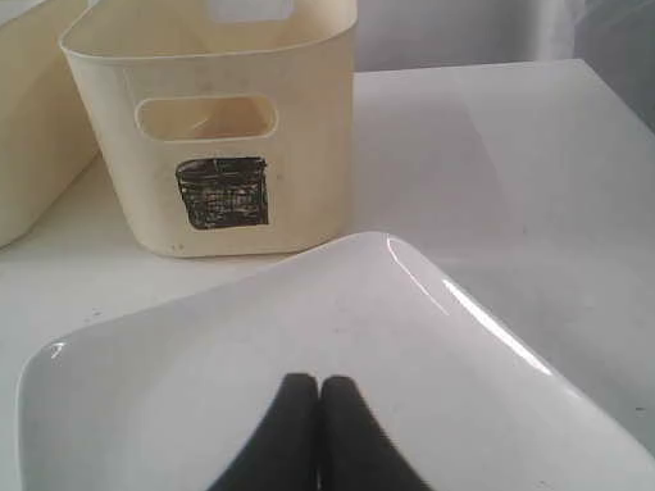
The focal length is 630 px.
### How far do I need to slide sideways to line up with the plate at x=164, y=390? Round it.
8 cm left

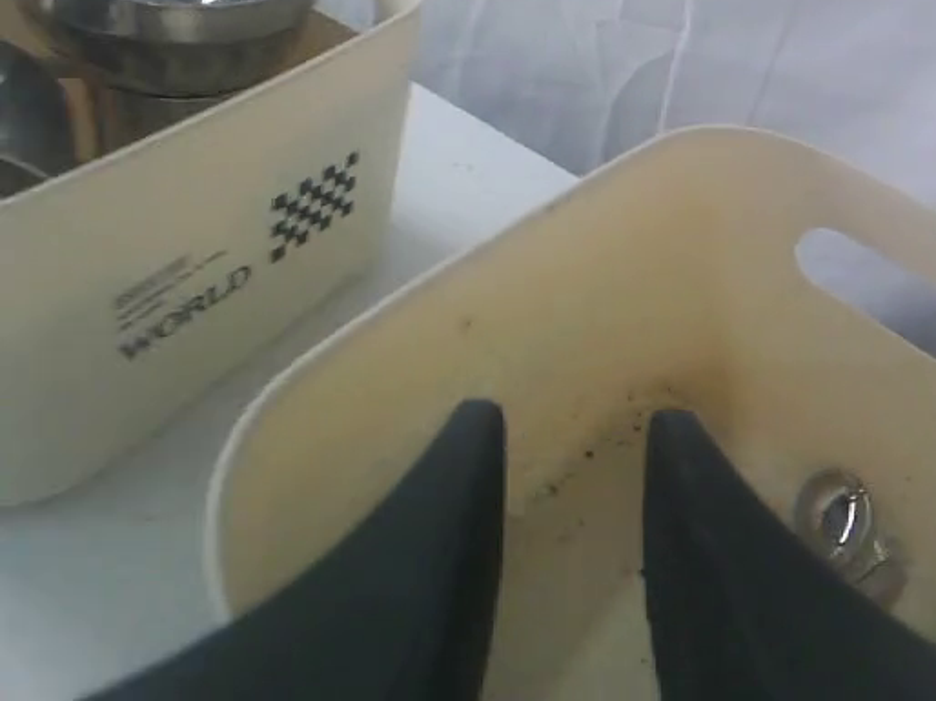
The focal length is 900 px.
### How far do I need to slide sideways to line up with the steel spoon at x=847, y=527? Round it.
11 cm right

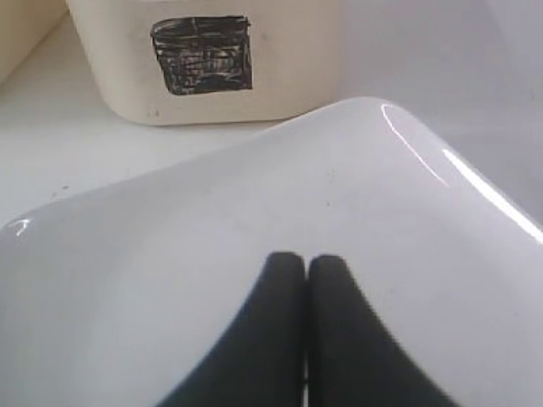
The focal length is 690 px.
### How far do I need to slide sideways to line up with the plate at x=136, y=272? Round it.
8 cm left

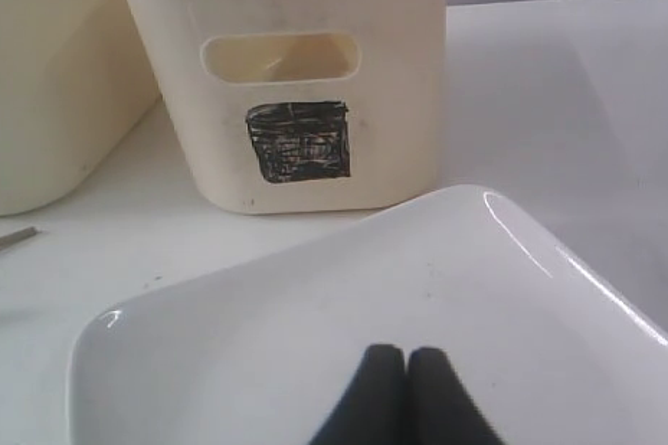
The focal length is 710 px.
### How far do I need to slide sideways to line up with the large white plate at x=233, y=365? Round it.
8 cm left

